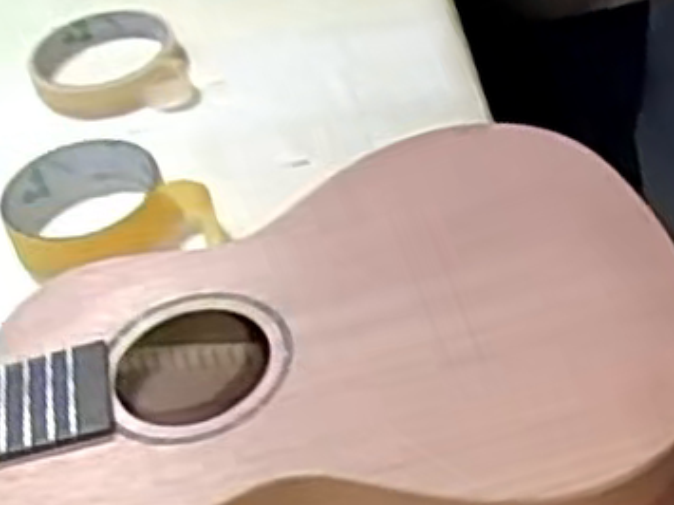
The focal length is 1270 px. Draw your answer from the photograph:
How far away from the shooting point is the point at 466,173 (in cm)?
52.9

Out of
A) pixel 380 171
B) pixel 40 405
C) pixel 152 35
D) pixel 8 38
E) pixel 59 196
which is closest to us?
pixel 40 405

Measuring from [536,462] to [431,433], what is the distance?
0.039 m

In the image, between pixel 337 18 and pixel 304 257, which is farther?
pixel 337 18

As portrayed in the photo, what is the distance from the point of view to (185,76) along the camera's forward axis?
74.1 centimetres

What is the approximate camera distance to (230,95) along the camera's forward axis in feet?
2.420

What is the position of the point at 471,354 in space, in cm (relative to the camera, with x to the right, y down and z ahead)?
(5.0, 3.7, 46.6)

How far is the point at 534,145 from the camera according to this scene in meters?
0.535

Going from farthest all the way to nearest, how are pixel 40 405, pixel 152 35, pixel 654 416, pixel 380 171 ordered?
pixel 152 35 > pixel 380 171 > pixel 40 405 > pixel 654 416

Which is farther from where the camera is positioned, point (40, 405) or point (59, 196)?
point (59, 196)

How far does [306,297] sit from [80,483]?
11.0 centimetres

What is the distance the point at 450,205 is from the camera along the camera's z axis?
1.697ft

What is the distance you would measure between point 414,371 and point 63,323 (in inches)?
5.73

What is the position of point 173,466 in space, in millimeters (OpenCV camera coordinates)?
(-56, 74, 447)

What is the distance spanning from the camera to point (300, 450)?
43.7 centimetres

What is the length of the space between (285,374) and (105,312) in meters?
0.090

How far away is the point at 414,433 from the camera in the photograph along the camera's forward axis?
0.440m

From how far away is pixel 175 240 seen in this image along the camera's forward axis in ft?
2.114

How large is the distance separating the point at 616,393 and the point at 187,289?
0.578 ft

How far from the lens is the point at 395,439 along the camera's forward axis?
0.438 metres

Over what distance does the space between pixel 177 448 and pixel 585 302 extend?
0.160 meters

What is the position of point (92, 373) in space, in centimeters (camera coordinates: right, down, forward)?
(-9.2, 4.6, 48.8)

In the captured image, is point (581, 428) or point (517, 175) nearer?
point (581, 428)
